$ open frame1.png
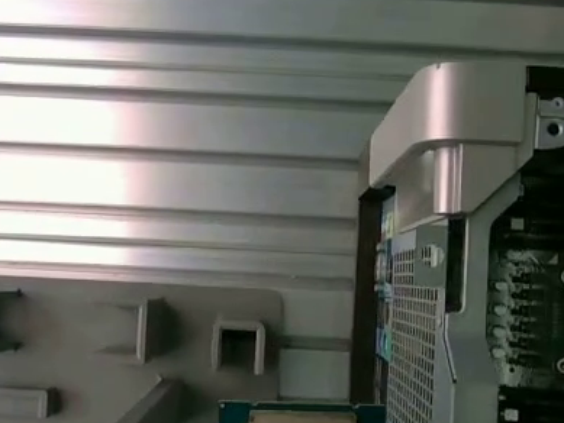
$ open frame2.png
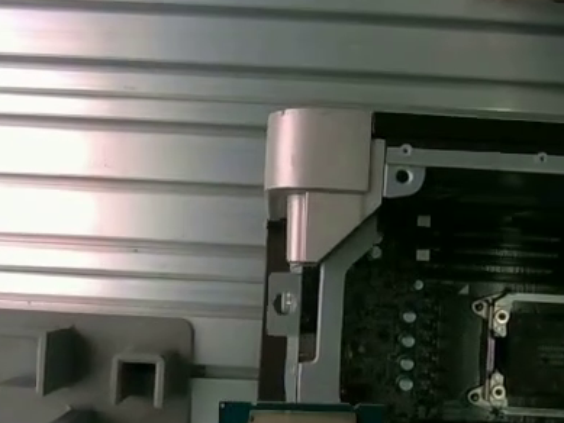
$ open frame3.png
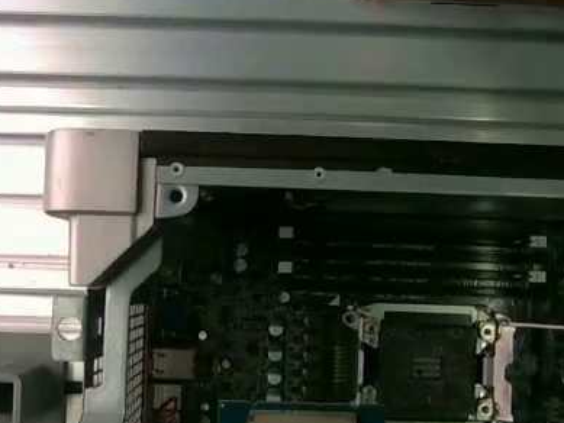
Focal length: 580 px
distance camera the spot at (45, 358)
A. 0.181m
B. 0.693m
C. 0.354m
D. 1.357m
C
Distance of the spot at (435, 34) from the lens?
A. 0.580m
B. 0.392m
B
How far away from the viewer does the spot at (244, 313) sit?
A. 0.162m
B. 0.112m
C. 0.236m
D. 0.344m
D
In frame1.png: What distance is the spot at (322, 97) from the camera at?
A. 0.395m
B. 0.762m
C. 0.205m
A
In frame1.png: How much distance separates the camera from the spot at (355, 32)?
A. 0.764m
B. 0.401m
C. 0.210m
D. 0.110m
B
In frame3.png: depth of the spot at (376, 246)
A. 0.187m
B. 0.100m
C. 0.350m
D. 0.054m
C
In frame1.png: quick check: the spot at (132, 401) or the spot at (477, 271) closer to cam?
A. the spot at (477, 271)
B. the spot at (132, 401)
A
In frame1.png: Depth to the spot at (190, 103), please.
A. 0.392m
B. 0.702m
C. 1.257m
A
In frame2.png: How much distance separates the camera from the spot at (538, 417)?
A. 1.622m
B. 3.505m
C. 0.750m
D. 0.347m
D
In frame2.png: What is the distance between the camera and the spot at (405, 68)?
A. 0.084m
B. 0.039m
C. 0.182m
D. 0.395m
D
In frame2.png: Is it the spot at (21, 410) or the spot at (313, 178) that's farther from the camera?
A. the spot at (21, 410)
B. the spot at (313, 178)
A
